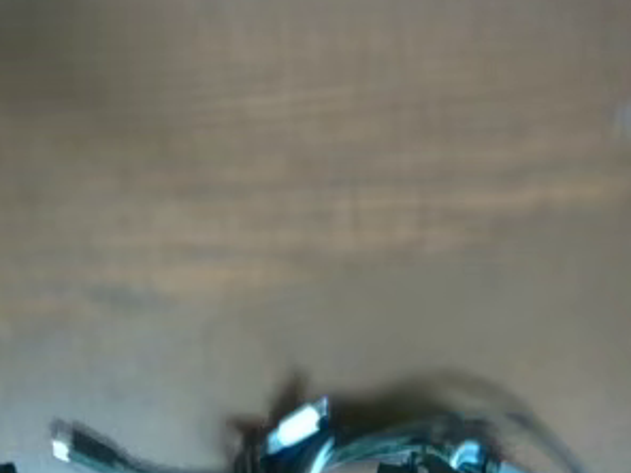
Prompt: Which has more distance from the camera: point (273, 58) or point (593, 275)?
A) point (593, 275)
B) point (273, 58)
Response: A) point (593, 275)

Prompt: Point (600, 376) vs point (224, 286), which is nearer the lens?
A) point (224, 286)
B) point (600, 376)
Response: A) point (224, 286)

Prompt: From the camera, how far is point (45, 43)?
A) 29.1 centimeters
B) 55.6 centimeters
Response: A) 29.1 centimeters

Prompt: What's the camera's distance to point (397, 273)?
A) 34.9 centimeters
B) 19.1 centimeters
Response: A) 34.9 centimeters

